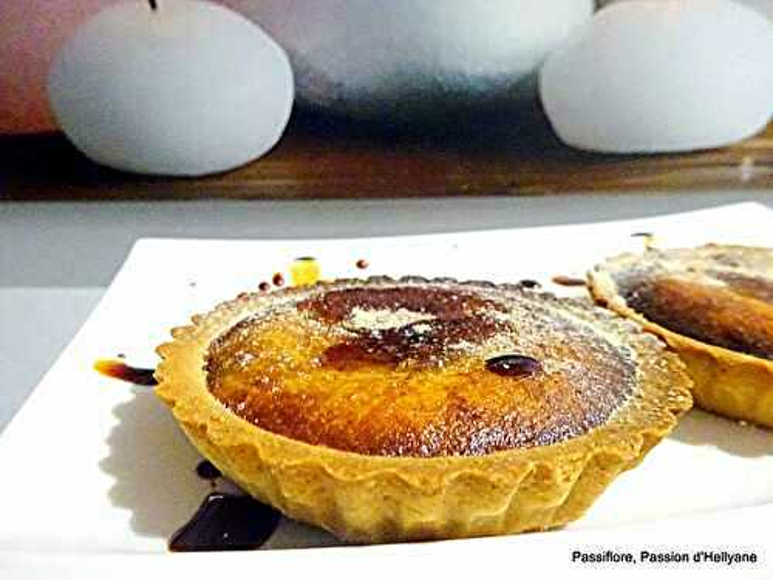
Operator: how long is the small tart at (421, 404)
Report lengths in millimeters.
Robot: 96 mm
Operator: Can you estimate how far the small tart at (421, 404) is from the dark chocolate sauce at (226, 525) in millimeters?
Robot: 41 mm
